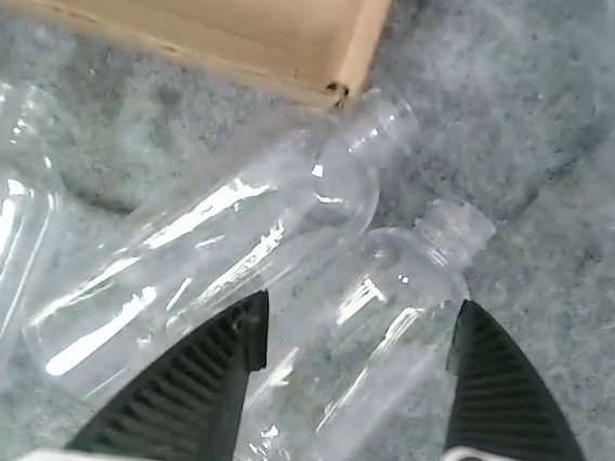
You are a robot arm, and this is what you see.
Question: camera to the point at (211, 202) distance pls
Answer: 16.1 cm

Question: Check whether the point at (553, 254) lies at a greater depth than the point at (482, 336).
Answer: Yes

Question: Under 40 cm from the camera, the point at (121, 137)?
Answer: Yes

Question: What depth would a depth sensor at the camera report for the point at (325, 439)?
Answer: 16.7 cm

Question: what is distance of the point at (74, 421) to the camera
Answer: 17.7 cm

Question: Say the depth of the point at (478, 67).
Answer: 14.7 cm

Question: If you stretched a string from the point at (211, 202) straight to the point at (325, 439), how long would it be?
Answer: 8.9 cm

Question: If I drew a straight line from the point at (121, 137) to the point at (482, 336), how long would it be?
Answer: 12.7 cm

